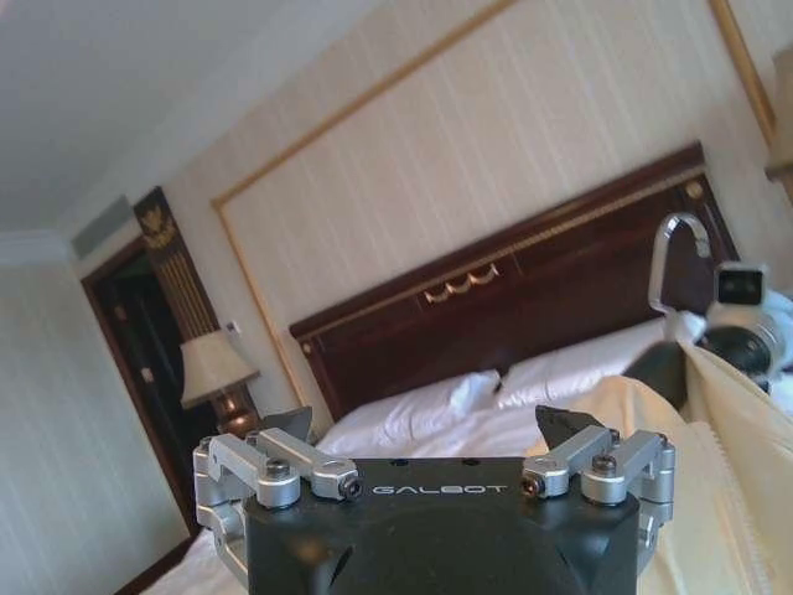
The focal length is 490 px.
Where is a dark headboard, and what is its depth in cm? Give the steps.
Pixel: (497, 322)
Endpoints: (324, 395), (722, 216)
Size in pixels = sqrt((722 - 324)**2 + (395 - 216)**2) = 436 px
Actual size ~ 188.8 cm
Depth = focal length * actual size / size in pixels = 490 * 188.8 / 436 = 212.2 cm
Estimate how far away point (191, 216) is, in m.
2.813
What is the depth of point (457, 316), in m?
2.116
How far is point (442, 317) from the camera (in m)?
2.150
